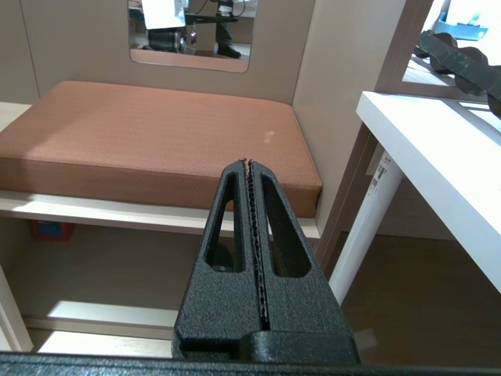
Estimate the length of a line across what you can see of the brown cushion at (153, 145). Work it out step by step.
Real size ≈ 66.4 cm
Edge pixels: (1, 132), (312, 160)
Size in pixels = √((312 - 1)² + (160 - 132)²) = 312 px
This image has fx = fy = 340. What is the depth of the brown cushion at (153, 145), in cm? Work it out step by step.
Distance from the camera = focal length · real size / size in pixels = 340 · 66.4 / 312 = 72.4 cm
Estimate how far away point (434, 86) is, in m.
0.475
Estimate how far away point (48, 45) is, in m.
0.948
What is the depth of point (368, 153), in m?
0.542
